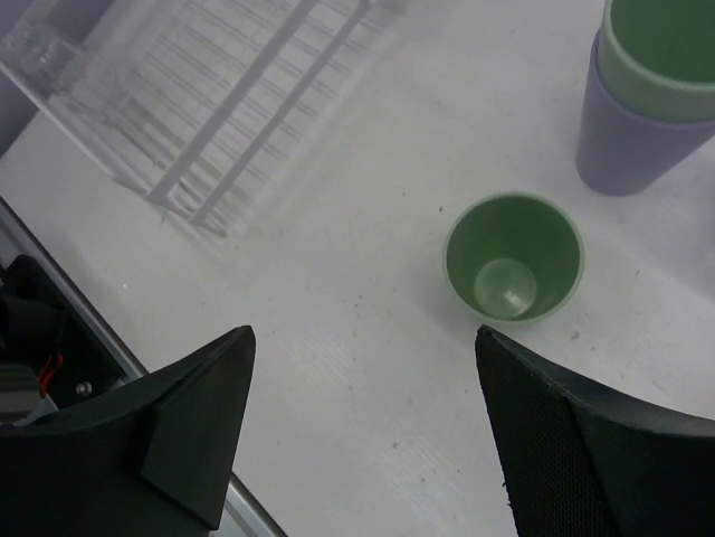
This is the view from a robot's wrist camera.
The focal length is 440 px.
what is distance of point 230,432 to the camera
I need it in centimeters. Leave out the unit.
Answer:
12.3
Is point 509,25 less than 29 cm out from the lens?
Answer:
No
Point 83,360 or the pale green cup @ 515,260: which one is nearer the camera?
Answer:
pale green cup @ 515,260
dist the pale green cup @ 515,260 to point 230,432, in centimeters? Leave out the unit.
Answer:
27.3
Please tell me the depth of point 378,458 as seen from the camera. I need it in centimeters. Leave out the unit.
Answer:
34.6
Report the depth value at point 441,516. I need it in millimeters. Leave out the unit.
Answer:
325
